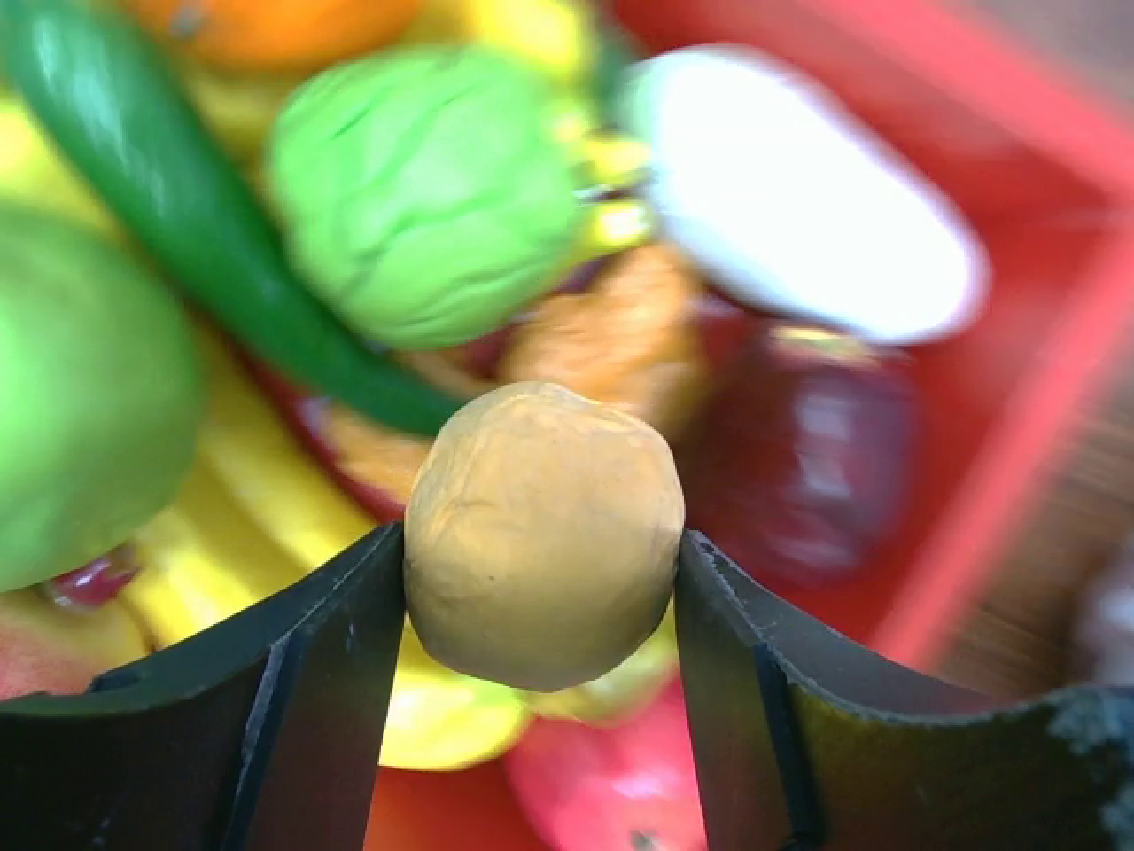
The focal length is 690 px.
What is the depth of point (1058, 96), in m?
0.171
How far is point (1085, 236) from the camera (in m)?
0.194
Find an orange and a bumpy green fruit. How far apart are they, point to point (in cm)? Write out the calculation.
Orange: at (289, 36), depth ≈ 13.5 cm
Bumpy green fruit: at (422, 181), depth ≈ 13.8 cm
Gap across the image ≈ 3.8 cm
Depth gap = 13.8 - 13.5 = 0.3 cm
Distance = sqrt(gap across the image^2 + depth gap^2) = sqrt(3.8^2 + 0.3^2) = 3.8 cm
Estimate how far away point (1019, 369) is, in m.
0.199
